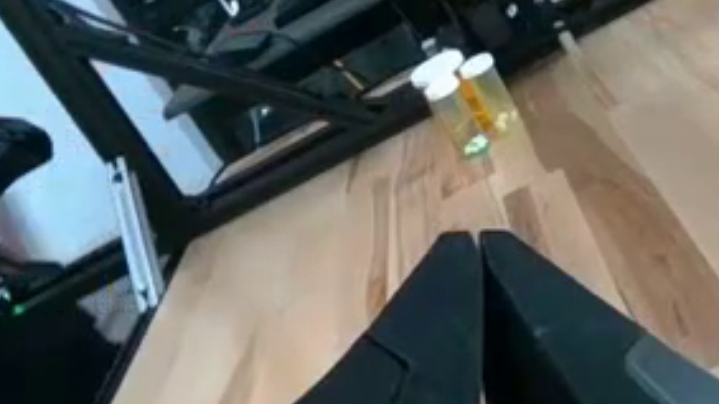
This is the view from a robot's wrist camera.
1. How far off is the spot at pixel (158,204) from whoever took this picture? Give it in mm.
The depth is 821 mm.
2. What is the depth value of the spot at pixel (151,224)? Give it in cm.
That's 82 cm.
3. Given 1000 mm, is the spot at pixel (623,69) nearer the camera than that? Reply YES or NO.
YES
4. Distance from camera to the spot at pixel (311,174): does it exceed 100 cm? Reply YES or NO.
NO
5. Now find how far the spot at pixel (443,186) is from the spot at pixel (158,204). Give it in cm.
That's roughly 33 cm.
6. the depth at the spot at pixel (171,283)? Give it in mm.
Around 760 mm.
